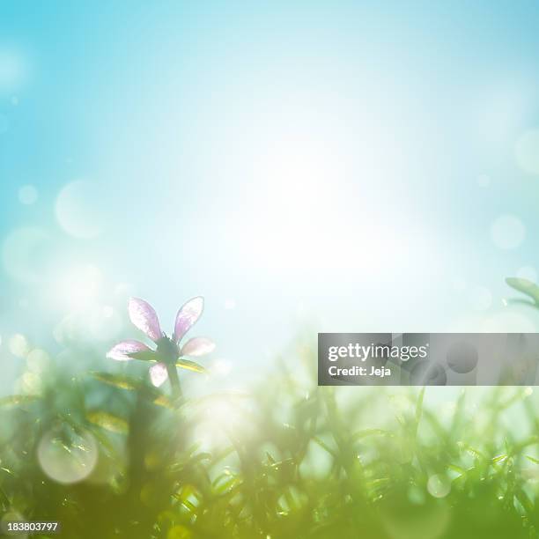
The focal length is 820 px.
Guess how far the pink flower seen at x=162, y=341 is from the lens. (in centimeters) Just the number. 20.2
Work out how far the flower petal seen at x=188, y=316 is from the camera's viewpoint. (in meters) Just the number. 0.213
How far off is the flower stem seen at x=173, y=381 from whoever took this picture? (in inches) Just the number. 7.6
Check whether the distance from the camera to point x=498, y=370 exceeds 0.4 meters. No.
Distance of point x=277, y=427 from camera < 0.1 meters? No.
